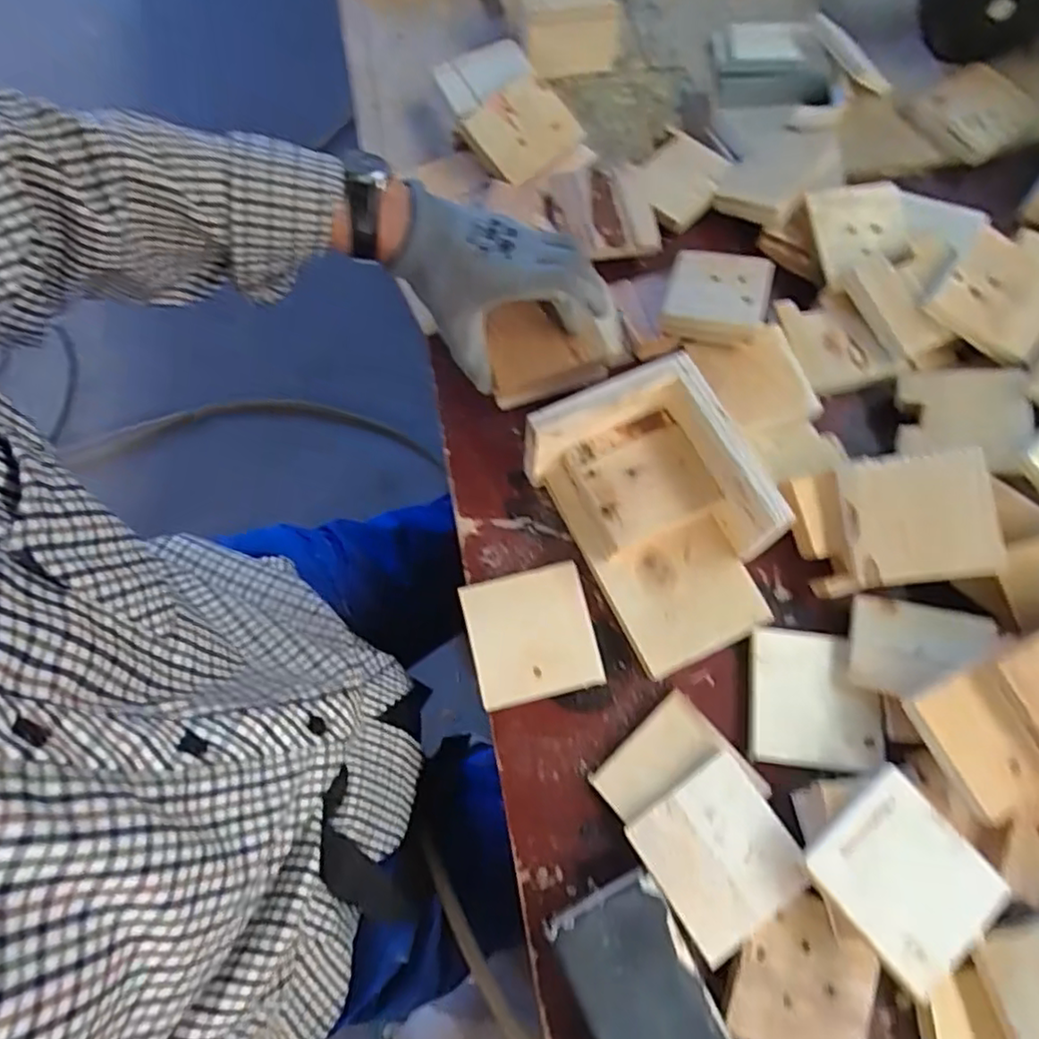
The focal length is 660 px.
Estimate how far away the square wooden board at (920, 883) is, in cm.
40.4
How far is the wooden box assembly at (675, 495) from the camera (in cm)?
47.9
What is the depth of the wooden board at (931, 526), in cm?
47.4
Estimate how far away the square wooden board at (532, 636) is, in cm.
49.3
